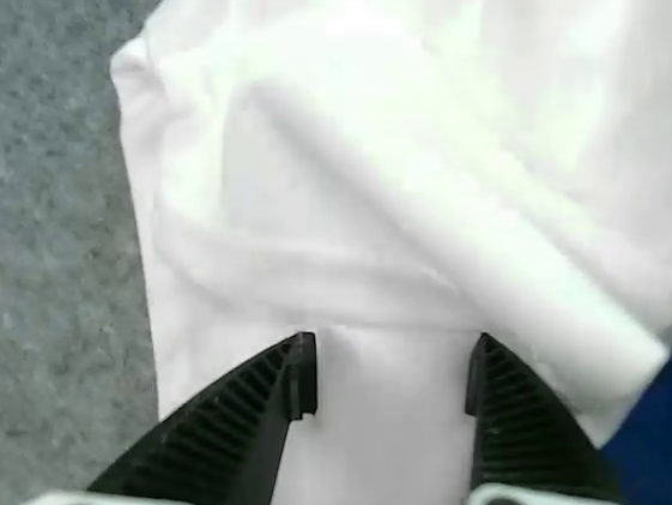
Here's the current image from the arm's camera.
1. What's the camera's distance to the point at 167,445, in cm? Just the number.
9.0
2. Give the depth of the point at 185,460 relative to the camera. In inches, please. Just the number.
3.4
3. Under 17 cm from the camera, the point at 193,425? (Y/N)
Y.
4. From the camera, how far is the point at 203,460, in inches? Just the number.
3.5
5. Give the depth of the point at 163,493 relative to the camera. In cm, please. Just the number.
8.1
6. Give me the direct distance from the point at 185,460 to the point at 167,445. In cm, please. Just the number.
0.4
